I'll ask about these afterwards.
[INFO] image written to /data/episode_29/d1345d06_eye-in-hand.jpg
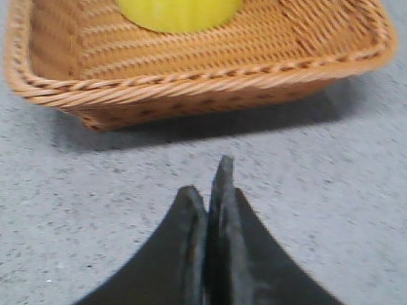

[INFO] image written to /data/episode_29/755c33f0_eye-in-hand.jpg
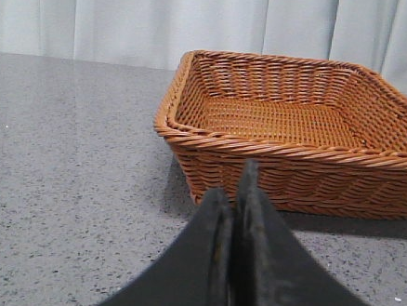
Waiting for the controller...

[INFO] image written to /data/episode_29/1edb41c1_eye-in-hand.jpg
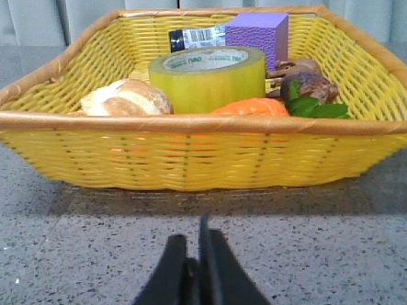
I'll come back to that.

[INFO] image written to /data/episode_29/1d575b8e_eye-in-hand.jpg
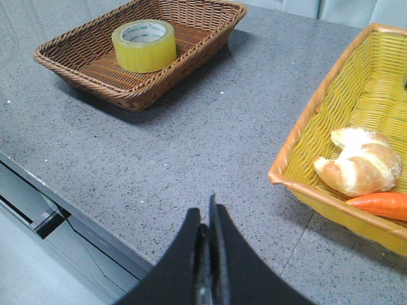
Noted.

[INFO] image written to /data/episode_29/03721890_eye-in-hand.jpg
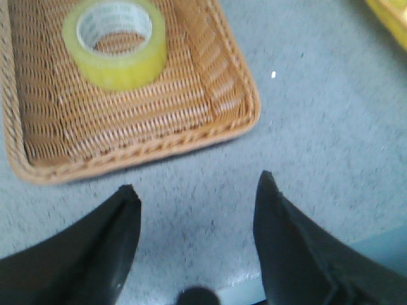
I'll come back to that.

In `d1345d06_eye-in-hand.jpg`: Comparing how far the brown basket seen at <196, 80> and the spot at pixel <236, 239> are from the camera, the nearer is the spot at pixel <236, 239>.
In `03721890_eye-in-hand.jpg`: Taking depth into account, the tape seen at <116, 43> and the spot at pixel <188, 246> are 26 cm apart.
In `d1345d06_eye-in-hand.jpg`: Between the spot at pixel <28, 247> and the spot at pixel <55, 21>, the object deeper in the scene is the spot at pixel <55, 21>.
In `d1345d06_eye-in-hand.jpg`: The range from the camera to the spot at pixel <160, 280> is 7 cm.
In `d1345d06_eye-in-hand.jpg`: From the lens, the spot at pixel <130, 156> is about 32 cm away.
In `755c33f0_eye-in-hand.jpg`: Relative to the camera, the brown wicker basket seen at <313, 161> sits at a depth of 30 cm.
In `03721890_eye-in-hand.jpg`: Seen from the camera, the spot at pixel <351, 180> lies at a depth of 36 cm.
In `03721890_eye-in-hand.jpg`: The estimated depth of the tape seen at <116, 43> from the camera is 40 cm.
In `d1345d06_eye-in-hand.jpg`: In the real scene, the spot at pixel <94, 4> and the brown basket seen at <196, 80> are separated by 18 cm, point to point.
